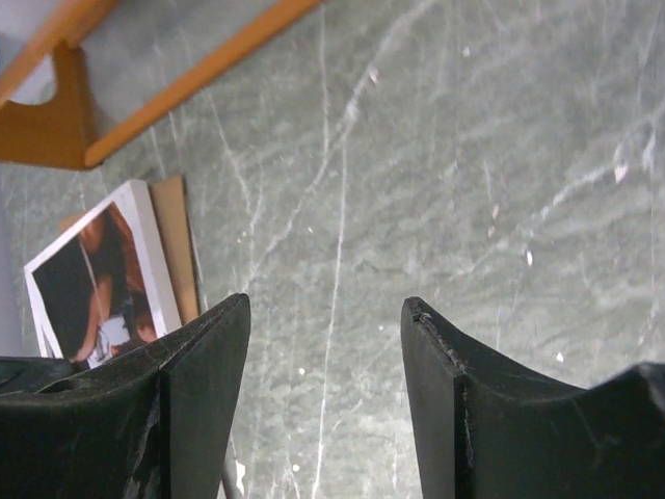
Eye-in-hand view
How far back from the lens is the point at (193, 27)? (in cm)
Maybe 49.1 centimetres.
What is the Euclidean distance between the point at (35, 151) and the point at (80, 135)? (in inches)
I get 2.4 inches.
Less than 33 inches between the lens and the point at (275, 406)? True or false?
True.
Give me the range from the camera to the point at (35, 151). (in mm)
The point at (35, 151) sits about 548 millimetres away.
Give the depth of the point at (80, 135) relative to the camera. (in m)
Looks like 0.594 metres.
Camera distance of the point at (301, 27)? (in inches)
It's roughly 16.0 inches from the lens.
